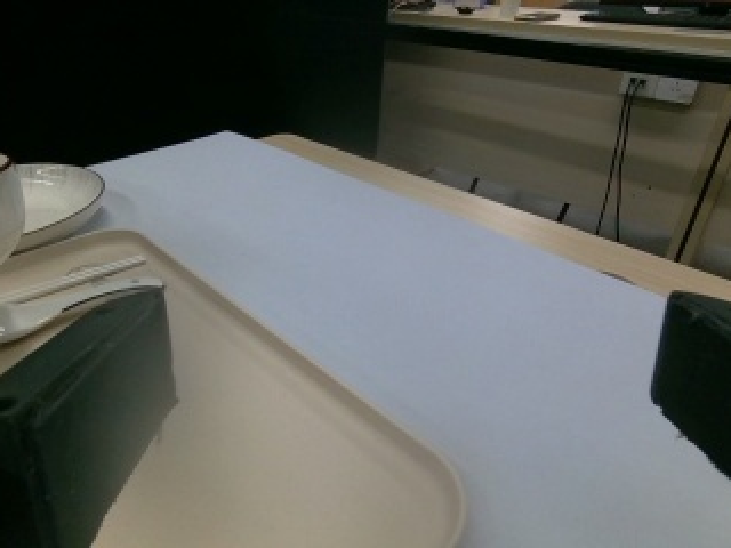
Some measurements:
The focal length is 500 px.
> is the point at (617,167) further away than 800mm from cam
yes
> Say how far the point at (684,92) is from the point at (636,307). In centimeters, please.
Somewhere around 110.8cm.
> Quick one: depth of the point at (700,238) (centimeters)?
130.8cm or so.
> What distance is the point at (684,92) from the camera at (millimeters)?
It's 1183mm away.
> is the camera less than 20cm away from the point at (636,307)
no
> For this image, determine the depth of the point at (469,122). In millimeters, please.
Its depth is about 1598mm.
